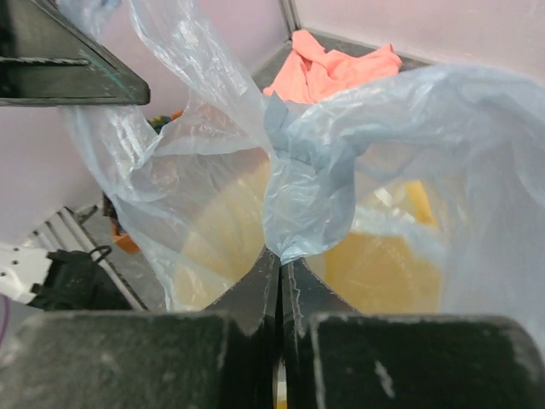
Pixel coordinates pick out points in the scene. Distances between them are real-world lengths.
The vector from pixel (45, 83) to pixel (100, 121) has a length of three centimetres.
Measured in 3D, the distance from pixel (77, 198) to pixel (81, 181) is four centimetres.
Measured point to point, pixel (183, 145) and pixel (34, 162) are sixty-three centimetres apart.
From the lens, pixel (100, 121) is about twenty-three centimetres away.
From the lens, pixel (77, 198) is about eighty-two centimetres away.
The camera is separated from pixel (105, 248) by sixty-nine centimetres.
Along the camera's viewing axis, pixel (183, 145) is twenty-four centimetres out.
